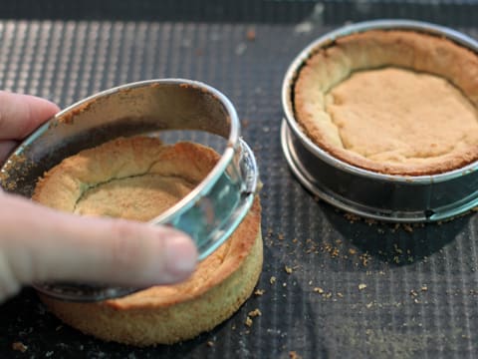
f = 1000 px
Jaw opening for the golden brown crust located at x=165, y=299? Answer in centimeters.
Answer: 8.1cm.
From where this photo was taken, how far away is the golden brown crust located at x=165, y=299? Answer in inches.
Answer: 13.2in.
